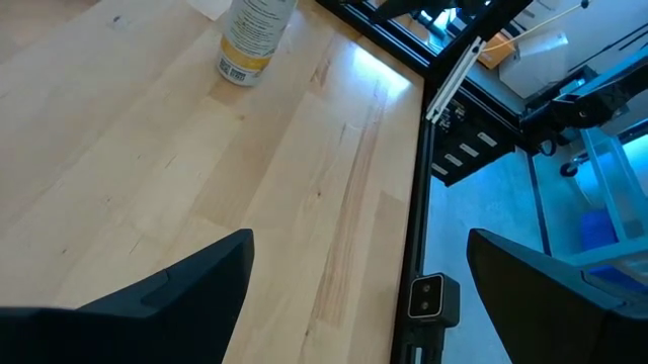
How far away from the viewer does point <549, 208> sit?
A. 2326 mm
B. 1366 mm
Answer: A
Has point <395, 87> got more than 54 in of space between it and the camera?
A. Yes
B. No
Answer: B
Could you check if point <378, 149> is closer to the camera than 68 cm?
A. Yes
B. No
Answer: A
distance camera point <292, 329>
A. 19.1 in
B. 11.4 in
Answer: B
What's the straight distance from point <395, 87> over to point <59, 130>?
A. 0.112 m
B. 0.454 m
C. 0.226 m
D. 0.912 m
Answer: B
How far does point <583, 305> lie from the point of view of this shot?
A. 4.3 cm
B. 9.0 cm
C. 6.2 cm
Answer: C
